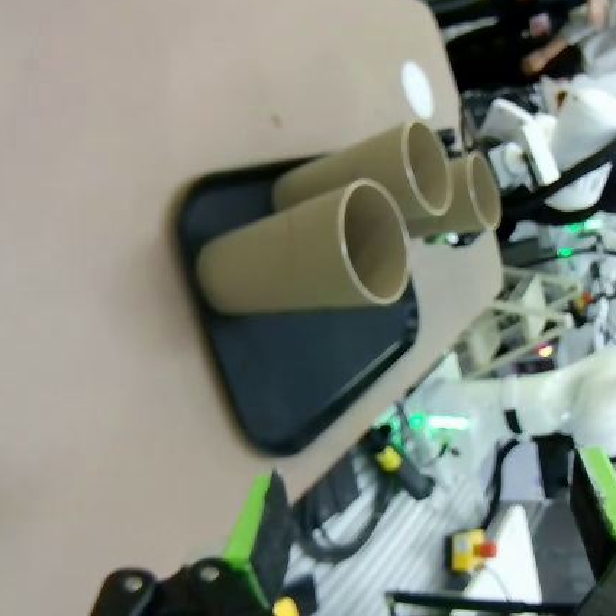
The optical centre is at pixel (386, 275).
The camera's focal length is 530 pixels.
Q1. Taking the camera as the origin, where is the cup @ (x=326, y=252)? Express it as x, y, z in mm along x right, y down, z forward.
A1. (-38, -15, 332)

